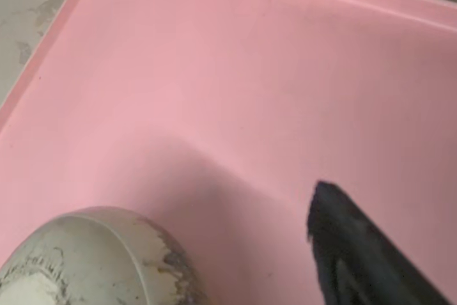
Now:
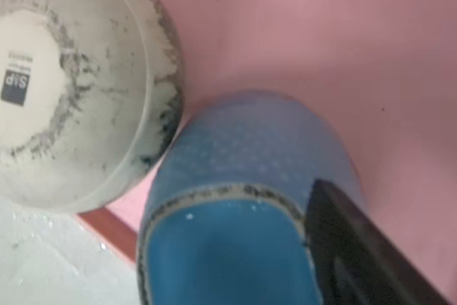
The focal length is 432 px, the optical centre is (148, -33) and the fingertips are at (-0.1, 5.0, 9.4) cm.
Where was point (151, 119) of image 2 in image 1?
out of view
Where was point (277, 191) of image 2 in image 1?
out of view
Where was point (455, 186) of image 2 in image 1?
out of view
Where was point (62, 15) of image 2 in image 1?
[71, 287]
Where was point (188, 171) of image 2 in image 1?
out of view
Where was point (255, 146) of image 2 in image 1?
out of view
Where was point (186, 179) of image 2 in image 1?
out of view
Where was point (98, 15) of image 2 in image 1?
[106, 292]
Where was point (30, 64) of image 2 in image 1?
out of view
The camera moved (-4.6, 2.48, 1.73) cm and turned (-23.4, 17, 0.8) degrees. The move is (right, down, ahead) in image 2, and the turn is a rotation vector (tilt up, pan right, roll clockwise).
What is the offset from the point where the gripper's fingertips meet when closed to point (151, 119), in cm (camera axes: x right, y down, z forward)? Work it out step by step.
Same point in image 1: out of view, so can't triangulate
Depth ≈ 16.1 cm
Right of the camera ≈ 0.1 cm
Down from the camera ≈ 5.3 cm
From the fingertips = (right, down, depth) - fingertips = (0.1, 5.3, 16.1) - (-0.1, 5.0, 9.4) = (0.2, 0.3, 6.7) cm
Between the fingers? no
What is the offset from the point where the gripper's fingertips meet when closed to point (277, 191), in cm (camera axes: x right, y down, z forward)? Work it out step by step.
Same point in image 1: out of view, so can't triangulate
Depth ≈ 10.9 cm
Right of the camera ≈ 3.3 cm
Down from the camera ≈ 5.3 cm
From the fingertips = (right, down, depth) - fingertips = (3.3, 5.3, 10.9) - (-0.1, 5.0, 9.4) = (3.4, 0.3, 1.5) cm
Between the fingers? maybe
